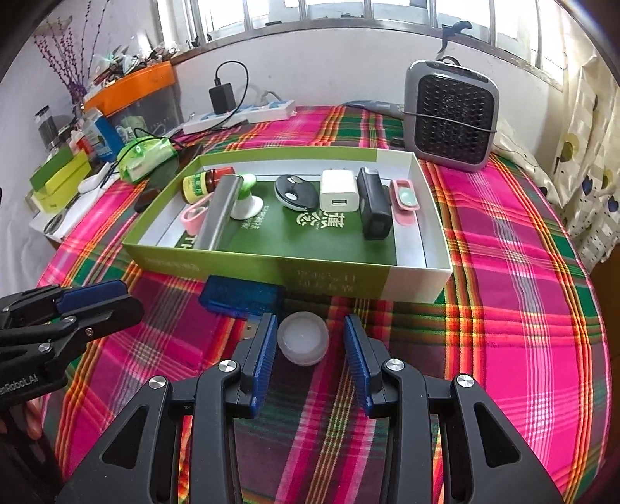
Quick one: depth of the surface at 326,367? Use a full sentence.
Measured from the camera, the surface at 326,367 is 122 millimetres away.
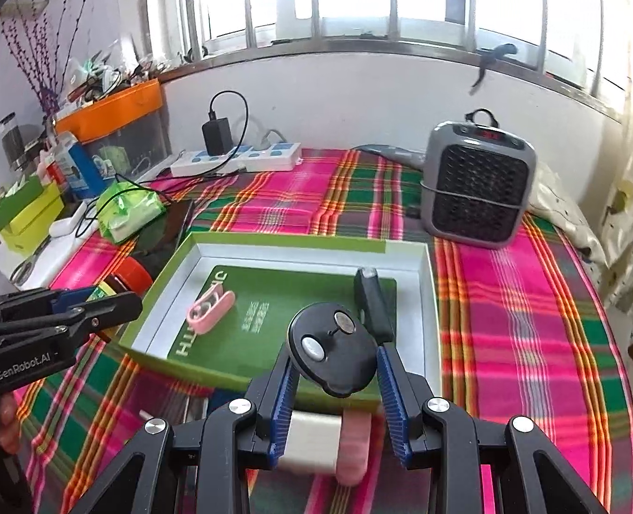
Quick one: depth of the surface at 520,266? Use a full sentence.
Measured from the camera, the surface at 520,266 is 261 millimetres away.
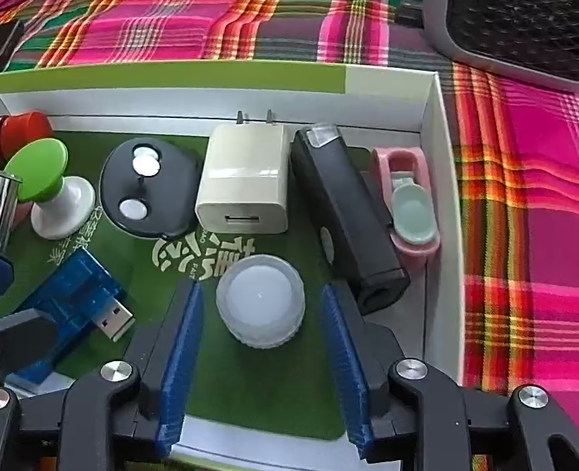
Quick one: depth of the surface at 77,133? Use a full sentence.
Measured from the camera, the surface at 77,133 is 190 millimetres away.
